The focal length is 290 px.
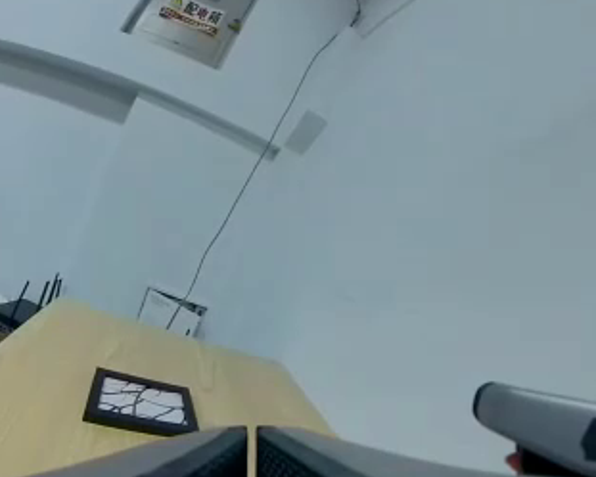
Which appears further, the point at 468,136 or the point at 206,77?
the point at 206,77

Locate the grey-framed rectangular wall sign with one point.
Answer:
(196, 8)

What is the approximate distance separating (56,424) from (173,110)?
3.847 feet

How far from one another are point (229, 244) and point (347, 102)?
29.29 inches

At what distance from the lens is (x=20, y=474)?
4.70 inches

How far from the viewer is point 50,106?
0.923m

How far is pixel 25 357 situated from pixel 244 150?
1.108 meters

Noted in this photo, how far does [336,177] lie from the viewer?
945 mm

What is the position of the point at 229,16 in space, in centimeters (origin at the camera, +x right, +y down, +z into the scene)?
(-26.9, -101.0, 113.4)

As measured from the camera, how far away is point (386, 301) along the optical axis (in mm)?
560

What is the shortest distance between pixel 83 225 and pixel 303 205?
87.9 cm

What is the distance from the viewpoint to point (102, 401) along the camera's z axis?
262mm

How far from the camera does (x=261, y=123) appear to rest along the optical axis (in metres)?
1.189

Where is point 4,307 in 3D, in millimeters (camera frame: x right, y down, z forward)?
(-1058, 220, 707)

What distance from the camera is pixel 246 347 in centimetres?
98.5

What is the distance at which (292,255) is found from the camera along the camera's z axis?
96.8 cm

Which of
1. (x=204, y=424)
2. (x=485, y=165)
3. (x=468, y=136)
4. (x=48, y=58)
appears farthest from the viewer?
(x=48, y=58)

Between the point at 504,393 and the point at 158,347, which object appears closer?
the point at 504,393
